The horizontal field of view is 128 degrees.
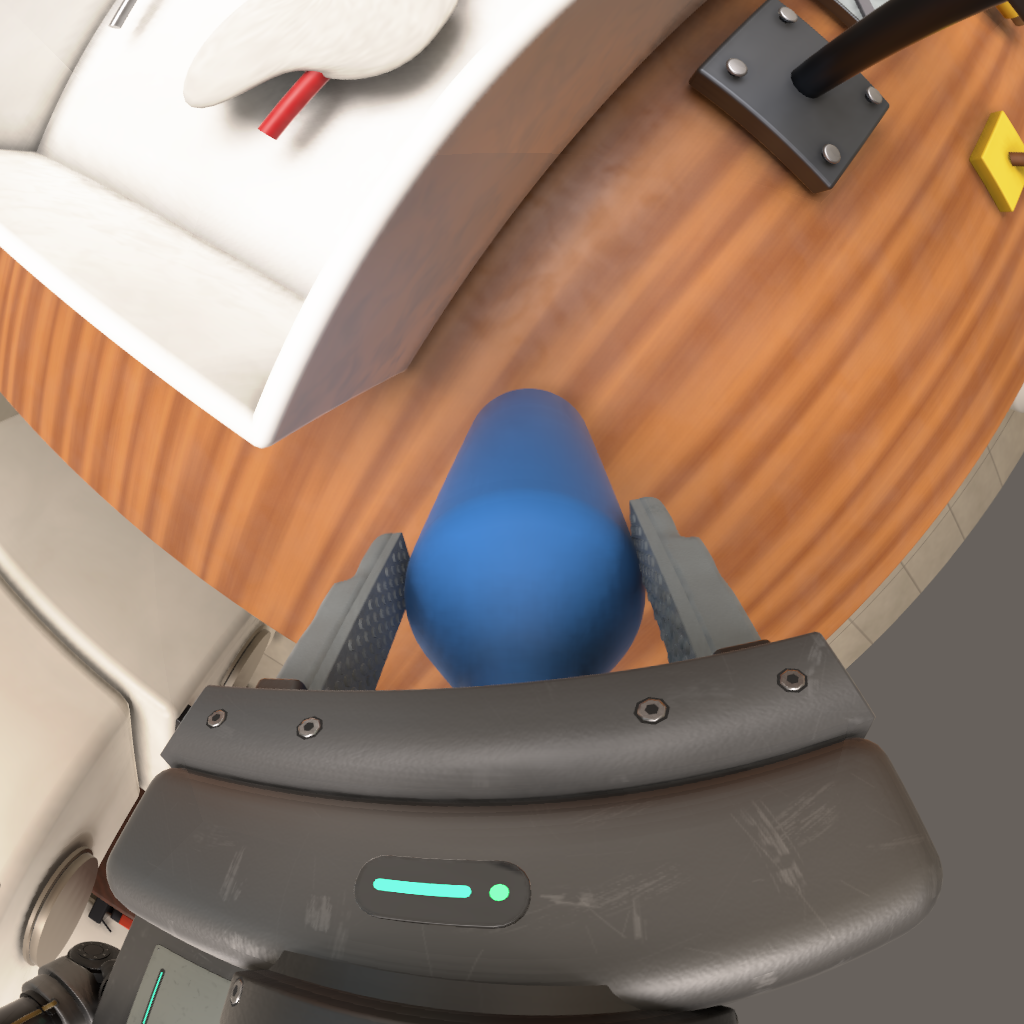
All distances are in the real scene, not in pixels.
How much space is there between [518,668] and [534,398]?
7.00 inches

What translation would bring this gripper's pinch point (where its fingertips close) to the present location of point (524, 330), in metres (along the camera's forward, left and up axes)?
(0.160, -0.007, 0.141)

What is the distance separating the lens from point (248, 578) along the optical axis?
1.394 ft

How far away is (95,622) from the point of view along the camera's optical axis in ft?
2.083

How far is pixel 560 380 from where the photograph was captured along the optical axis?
0.327 meters

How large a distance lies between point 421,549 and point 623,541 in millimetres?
60

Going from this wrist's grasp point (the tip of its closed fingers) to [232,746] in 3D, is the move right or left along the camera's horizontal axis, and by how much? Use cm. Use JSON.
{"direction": "left", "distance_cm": 4.6}

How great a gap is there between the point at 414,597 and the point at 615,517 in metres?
0.066

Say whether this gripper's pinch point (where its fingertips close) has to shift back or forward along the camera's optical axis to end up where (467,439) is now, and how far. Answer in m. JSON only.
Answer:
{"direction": "forward", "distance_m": 0.070}

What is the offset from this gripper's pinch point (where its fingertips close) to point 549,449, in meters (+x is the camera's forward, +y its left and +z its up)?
(0.015, -0.012, 0.033)

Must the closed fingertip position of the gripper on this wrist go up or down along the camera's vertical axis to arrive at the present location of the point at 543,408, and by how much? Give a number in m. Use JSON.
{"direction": "up", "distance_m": 0.063}

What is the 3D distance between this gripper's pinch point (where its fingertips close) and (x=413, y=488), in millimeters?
235

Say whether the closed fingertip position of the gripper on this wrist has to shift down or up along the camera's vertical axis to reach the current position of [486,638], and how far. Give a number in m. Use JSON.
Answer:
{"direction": "down", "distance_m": 0.021}

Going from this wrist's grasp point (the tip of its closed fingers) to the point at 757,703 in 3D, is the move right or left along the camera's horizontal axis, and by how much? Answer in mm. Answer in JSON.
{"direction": "right", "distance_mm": 31}

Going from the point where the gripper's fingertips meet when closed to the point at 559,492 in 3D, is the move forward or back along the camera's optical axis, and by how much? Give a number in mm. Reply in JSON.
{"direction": "back", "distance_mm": 20}

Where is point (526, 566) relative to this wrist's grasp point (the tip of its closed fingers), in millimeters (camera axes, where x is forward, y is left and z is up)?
(-37, -2, -4)

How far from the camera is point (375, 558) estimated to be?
0.447 feet

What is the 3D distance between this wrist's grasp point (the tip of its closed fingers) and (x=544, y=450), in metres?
0.036

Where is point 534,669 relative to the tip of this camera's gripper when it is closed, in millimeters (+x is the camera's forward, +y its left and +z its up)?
(-52, -3, -26)

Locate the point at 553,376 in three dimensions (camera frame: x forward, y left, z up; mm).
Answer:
(326, -31, 100)
